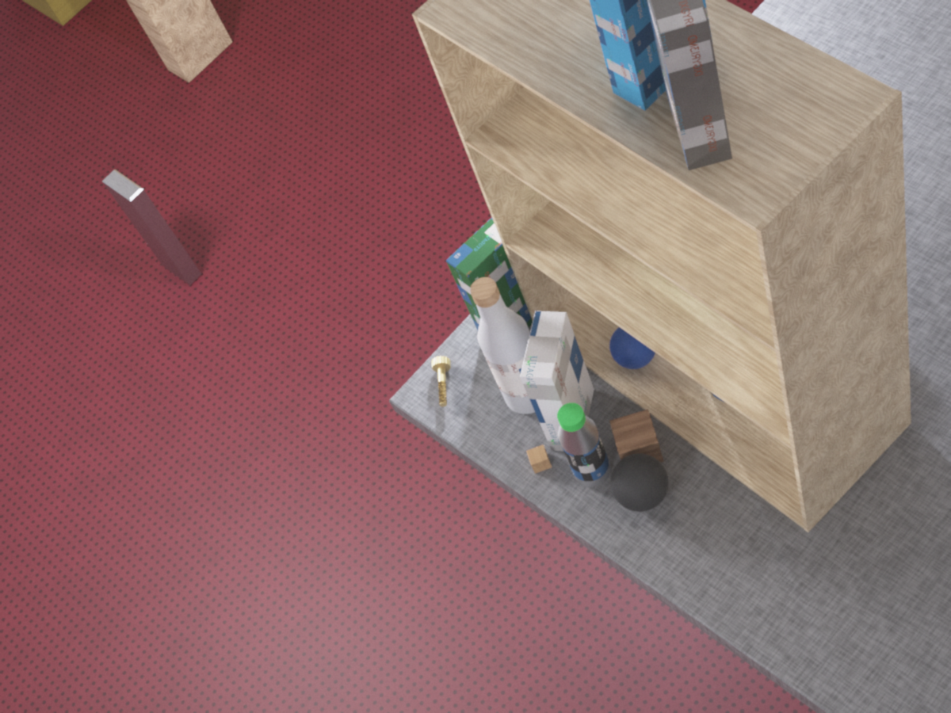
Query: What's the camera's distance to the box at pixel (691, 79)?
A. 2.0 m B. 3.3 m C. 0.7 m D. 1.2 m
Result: D
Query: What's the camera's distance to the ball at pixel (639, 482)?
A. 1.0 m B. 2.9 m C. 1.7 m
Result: C
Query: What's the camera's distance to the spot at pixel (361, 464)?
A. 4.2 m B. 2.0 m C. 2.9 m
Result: C
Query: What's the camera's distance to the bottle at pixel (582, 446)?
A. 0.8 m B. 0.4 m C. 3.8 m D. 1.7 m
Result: D
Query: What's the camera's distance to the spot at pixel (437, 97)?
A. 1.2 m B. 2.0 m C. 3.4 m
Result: C
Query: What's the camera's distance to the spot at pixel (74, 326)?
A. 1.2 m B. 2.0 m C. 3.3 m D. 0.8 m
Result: C
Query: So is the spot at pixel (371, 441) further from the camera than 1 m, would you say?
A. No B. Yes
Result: B
